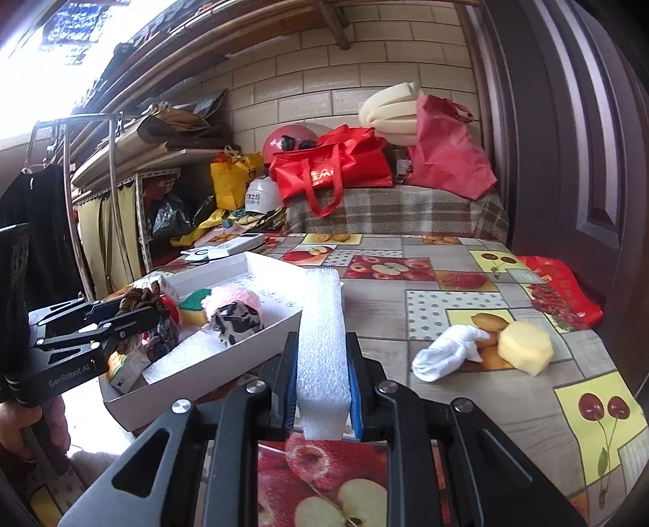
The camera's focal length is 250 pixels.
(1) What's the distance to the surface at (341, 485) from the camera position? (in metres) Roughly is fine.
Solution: approx. 0.12 m
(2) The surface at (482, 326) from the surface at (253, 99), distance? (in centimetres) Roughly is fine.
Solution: approx. 135 cm
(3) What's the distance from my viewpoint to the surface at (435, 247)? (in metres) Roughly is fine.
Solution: approx. 0.54 m
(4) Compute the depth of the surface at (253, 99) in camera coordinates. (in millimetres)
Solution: approx. 1024 mm
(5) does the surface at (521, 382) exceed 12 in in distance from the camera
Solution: no
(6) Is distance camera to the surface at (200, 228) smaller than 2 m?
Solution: yes
